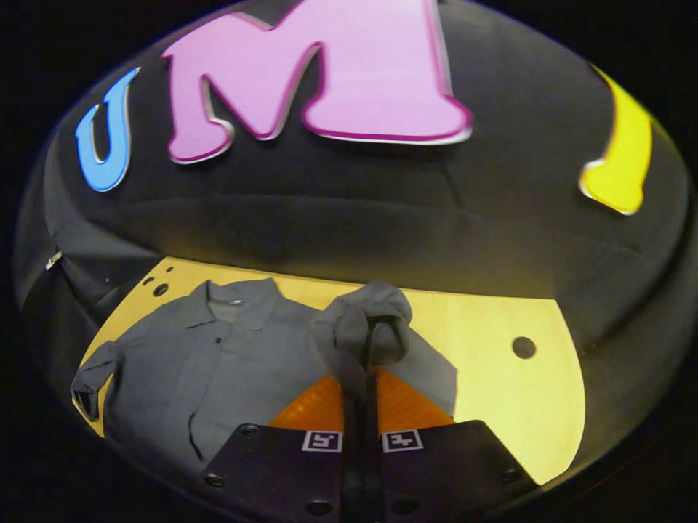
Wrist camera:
The spot at (270, 305) is farther from the camera than the spot at (543, 234) by 11.3 cm.
The camera's distance to the spot at (506, 403) comes out to 17.5 cm.
The spot at (464, 264) appears at a camera distance of 30.6 cm.
Weighing the spot at (215, 341) against the spot at (233, 110) for camera distance, the nearer is the spot at (233, 110).
The distance from the camera to the spot at (458, 147) is 16.9 cm.
Measured point to point, the spot at (215, 341) and the spot at (506, 403) are 39.0 cm apart.
The 3D distance between the spot at (233, 110) and the spot at (270, 305) comes to 29.8 cm.
